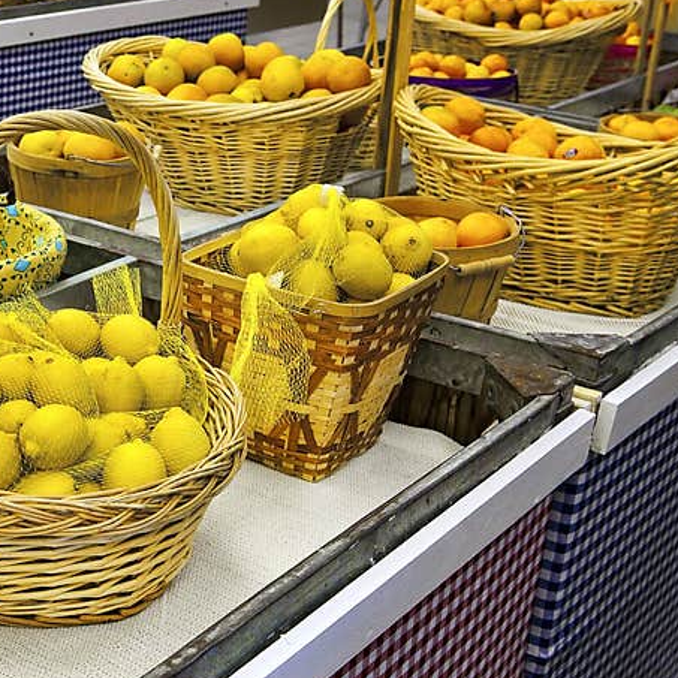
The camera is separated from pixel (47,150) by 9 feet.
The camera is separated from the round wicker basket with handle at (30,529) by 6 feet.
The camera is separated from the mesh bag of lemons at (42,398) by 7 feet.
The camera is separated from pixel (276,113) by 9 feet.
The camera is separated from pixel (382,660) by 7 feet.
The camera is separated from pixel (117,541) by 6 feet.
